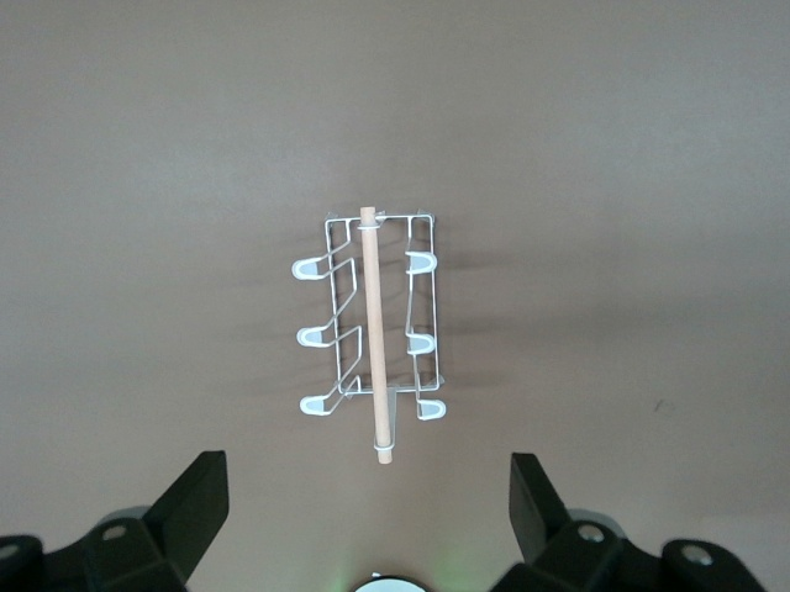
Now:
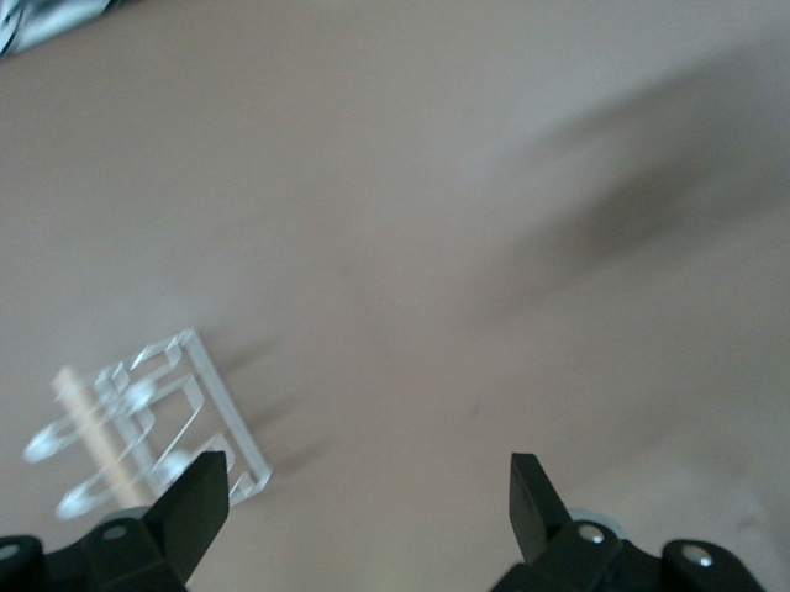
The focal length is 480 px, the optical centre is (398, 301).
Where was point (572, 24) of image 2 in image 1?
out of view
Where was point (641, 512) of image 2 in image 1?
[758, 565]
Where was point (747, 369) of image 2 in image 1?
out of view
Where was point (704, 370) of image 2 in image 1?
out of view
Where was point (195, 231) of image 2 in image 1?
[479, 113]
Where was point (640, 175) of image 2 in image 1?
out of view
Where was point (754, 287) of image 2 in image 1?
out of view
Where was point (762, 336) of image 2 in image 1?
out of view
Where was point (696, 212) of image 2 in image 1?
out of view
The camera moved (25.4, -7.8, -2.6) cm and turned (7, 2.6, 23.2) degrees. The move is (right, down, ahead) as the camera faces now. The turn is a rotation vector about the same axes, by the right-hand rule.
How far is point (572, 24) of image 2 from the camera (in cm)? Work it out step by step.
Match in image 1: out of view, so can't triangulate
Depth by eye ≈ 64.2 cm
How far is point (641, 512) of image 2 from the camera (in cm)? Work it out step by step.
Match in image 1: (758, 565)
Lens distortion: small
With the camera's turn undone = (758, 565) rotated by (-7, -2.6, -23.2) degrees = (831, 465)
Parallax in x = 831 - 641 = 190 px
Pixels from centre = 831 - 398 = 433 px
Depth = (focal length * move right - pixels from centre * move ahead) / parallax = (480 * 25.4 - 433 * (-2.6)) / 190 = (12192 - (-1125.8)) / 190 = 13317.8 / 190 = 70.1 cm
